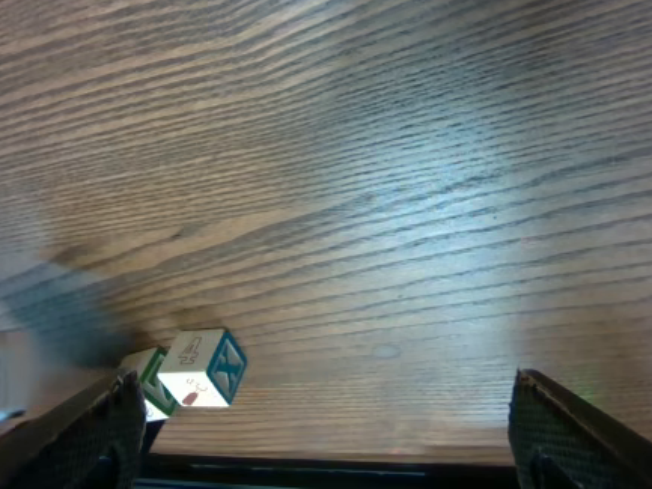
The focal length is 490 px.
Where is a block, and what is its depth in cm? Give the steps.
Location: (205, 363)
Edge pixels: (187, 405), (221, 328)
Span in pixels = sqrt((221 - 187)^2 + (405 - 328)^2) = 84 px
True span ≈ 4.5 cm
Distance from the camera = focal length * true span / span in pixels = 490 * 4.5 / 84 = 26.2 cm
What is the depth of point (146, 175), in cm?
21.0
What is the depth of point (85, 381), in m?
0.340
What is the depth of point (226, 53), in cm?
16.8
